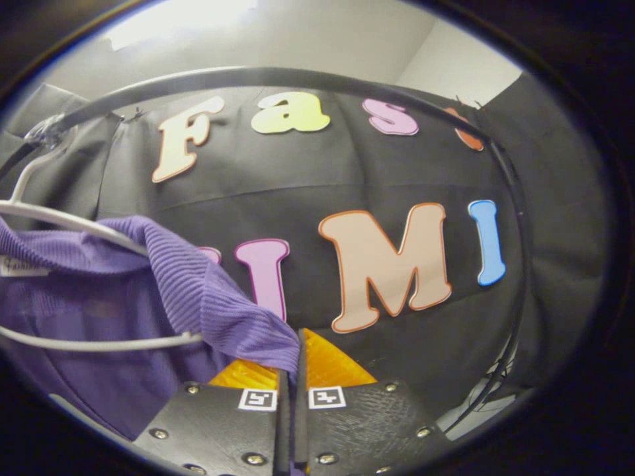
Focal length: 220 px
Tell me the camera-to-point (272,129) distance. about 0.531 meters
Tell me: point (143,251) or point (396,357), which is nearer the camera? point (143,251)
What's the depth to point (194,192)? about 0.462 meters
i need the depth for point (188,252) about 0.106 meters
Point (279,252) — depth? about 0.446 meters
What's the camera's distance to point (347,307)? about 0.440 meters
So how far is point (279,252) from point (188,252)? about 0.341 meters
